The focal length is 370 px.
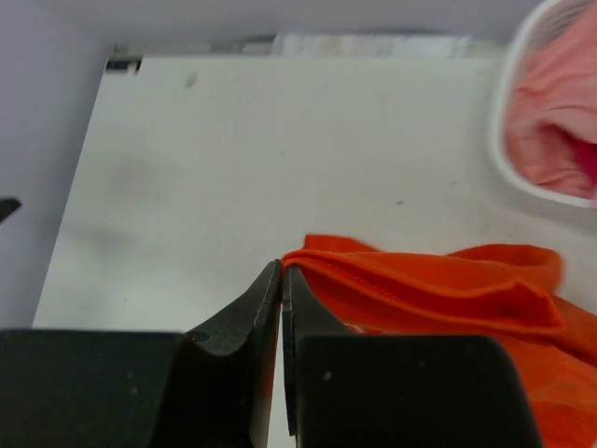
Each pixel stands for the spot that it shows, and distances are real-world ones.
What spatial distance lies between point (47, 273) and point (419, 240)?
80.2cm

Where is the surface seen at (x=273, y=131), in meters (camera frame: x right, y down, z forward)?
(-0.043, -0.170, 0.632)

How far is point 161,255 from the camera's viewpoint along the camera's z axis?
68.5cm

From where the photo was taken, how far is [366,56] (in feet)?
1.943

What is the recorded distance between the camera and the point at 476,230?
0.479m

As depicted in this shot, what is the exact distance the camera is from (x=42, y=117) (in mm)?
779

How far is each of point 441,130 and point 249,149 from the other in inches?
12.47

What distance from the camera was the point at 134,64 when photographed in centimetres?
81.0

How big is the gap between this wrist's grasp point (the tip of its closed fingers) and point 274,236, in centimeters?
44.8

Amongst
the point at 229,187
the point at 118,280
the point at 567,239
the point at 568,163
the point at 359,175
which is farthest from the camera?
the point at 118,280

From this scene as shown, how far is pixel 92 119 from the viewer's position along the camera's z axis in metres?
0.835

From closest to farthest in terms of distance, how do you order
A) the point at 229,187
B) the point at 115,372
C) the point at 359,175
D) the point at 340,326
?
the point at 115,372 → the point at 340,326 → the point at 359,175 → the point at 229,187

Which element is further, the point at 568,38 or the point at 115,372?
the point at 568,38

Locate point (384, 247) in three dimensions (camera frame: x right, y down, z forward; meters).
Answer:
(0.123, 0.026, 0.523)

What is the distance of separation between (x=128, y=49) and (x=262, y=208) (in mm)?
493

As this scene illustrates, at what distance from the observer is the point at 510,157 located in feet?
1.370

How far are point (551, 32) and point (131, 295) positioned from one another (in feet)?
2.506

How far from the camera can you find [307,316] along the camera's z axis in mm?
89

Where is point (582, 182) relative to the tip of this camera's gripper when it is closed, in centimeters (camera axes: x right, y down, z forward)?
(29.6, -6.5, 22.0)

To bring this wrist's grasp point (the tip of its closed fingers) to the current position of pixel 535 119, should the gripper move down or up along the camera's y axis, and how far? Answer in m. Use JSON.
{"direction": "up", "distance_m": 0.132}

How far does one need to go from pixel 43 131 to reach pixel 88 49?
208 mm

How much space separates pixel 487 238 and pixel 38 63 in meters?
0.913

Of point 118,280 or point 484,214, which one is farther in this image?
point 118,280

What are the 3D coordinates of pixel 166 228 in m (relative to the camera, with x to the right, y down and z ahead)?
(-0.251, -0.002, 0.691)

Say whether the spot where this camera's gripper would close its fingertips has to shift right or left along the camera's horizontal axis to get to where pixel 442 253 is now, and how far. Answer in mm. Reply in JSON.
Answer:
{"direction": "right", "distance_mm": 200}

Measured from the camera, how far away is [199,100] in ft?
2.339

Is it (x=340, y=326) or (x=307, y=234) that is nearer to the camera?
(x=340, y=326)
